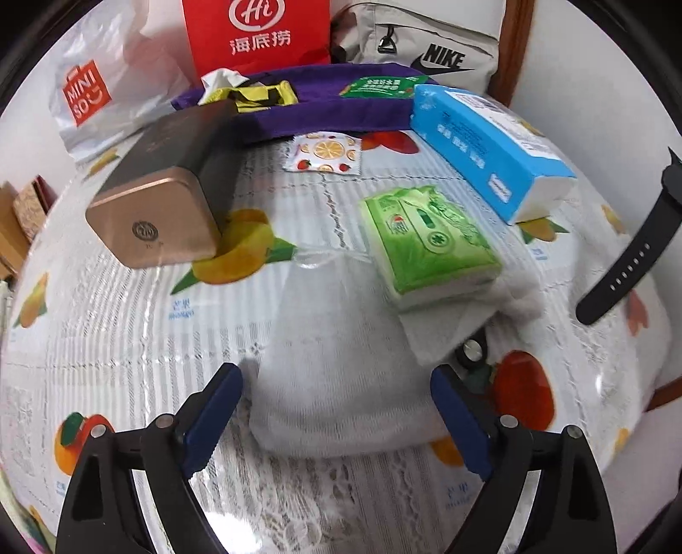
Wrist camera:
[request] Is the separation between the spot at (x=253, y=443) and the camera under 50 millimetres? Return a boolean.
[reply] False
[request] Let me check the distance from the spot at (x=197, y=172) to the spot at (x=253, y=443). (Unit: millimetres)
[reply] 134 millimetres.
[request] Based on this photo, what's the distance between the spot at (x=324, y=174) and the spot at (x=280, y=287), in millimetres?
[reply] 106 millimetres.
[request] quick check: the spot at (x=324, y=174) or the spot at (x=413, y=353) closer to cam?
[reply] The spot at (x=413, y=353).
[request] is the camera less than 90 millimetres away from the spot at (x=280, y=287)
Return a boolean.
[reply] False
[request] The spot at (x=498, y=127) vs the spot at (x=534, y=426): is the first one farther from the camera? Return a boolean.
[reply] True
[request] Distance of the spot at (x=534, y=426) relative to the spot at (x=498, y=127), in millimetres?
[reply] 214 millimetres.
